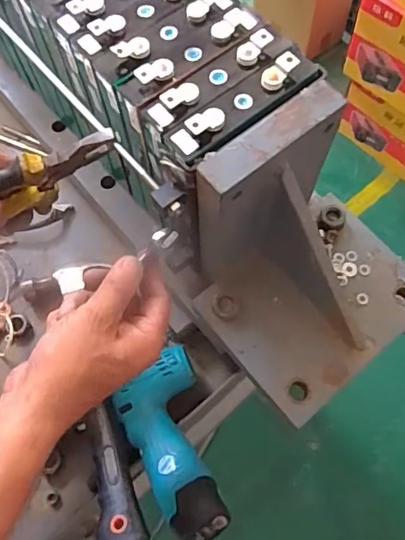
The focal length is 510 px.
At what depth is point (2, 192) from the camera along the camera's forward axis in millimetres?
440

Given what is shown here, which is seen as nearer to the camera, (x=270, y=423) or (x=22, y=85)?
(x=22, y=85)

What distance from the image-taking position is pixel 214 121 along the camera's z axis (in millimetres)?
366

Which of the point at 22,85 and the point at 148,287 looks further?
the point at 22,85

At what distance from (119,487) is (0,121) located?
0.56m

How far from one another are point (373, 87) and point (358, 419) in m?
0.84

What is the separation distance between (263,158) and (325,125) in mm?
60

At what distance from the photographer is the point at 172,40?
1.331ft

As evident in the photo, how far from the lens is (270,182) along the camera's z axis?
0.40 meters

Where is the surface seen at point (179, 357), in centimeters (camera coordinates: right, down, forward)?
(-2.5, 9.7, 56.5)

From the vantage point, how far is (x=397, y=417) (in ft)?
3.97

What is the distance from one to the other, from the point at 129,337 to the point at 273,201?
157 millimetres

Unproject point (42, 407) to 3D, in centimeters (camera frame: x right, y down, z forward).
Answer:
(-9.9, 8.5, 32.0)

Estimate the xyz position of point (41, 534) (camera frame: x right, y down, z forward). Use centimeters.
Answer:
(-16.9, 27.8, 55.1)

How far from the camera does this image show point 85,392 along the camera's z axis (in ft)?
1.09

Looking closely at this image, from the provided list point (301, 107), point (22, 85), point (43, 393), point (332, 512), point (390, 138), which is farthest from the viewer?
point (390, 138)

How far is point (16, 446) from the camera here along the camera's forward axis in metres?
0.31

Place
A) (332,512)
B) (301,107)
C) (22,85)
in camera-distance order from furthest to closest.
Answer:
(332,512), (22,85), (301,107)

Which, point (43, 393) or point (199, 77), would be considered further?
point (199, 77)

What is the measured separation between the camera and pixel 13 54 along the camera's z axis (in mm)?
652

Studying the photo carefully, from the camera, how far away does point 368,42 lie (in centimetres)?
119.5

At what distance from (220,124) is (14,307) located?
0.40 metres

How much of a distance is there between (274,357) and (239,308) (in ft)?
0.19
